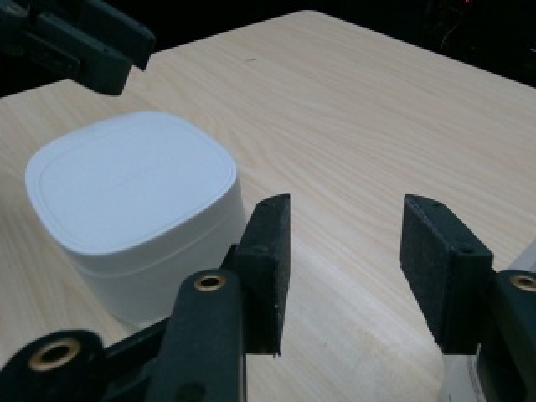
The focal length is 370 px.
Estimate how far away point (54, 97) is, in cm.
41.4
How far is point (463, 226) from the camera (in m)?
0.085
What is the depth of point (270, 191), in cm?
31.0
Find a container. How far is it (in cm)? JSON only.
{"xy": [133, 185], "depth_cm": 14.5}
